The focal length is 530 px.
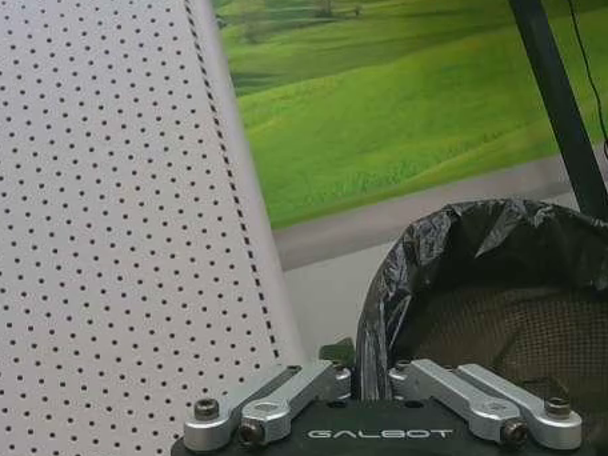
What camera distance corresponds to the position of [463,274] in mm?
264

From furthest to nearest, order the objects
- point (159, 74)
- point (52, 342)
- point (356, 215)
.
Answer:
point (356, 215) > point (159, 74) > point (52, 342)

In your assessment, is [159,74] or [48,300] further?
[159,74]

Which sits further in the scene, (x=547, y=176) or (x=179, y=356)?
(x=547, y=176)

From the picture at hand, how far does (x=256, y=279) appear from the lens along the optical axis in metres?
0.507

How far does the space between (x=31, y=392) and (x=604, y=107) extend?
1.178m

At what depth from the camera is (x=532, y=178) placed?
107.5 centimetres

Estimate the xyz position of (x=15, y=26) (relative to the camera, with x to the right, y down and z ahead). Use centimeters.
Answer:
(-28.3, -19.9, 53.1)

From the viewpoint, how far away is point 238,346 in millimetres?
488

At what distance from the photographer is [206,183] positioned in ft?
1.687

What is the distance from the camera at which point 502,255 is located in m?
0.262

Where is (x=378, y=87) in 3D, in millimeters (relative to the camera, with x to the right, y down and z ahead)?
(156, -295, 1092)

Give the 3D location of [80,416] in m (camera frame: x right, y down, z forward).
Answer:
(-0.197, 0.167, 0.470)

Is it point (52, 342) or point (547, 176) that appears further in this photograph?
point (547, 176)

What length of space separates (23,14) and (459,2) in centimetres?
90.8

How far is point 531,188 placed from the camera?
1.070m

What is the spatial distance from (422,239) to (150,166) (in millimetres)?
343

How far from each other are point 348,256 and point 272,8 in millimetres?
548

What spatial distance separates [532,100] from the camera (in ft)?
3.618

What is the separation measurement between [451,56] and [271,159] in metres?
0.450

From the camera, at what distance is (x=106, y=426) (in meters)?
0.470

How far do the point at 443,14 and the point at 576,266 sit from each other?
3.289 ft

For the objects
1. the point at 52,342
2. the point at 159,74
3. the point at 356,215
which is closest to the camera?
the point at 52,342
